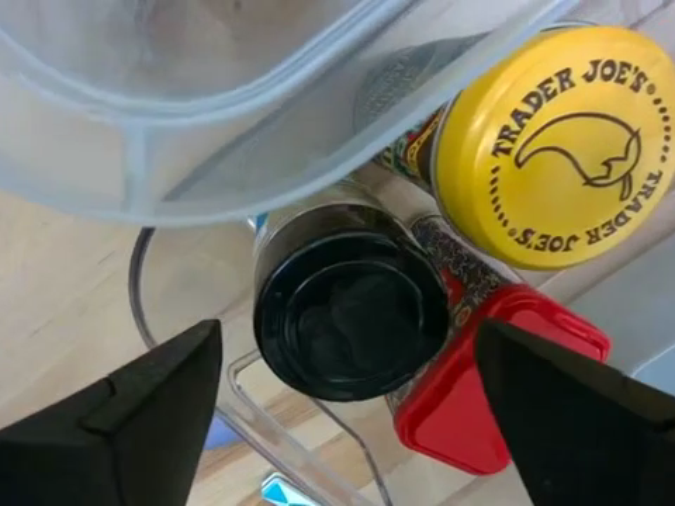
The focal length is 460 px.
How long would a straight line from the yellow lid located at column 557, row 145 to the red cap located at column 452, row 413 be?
Roughly 10.0 cm.

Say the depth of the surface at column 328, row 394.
Around 11.2 cm.

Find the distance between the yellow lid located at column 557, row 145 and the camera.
Maybe 9.1 cm.

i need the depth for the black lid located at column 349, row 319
Maybe 10.5 cm.

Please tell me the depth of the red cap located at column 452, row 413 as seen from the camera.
It's 15.6 cm away.

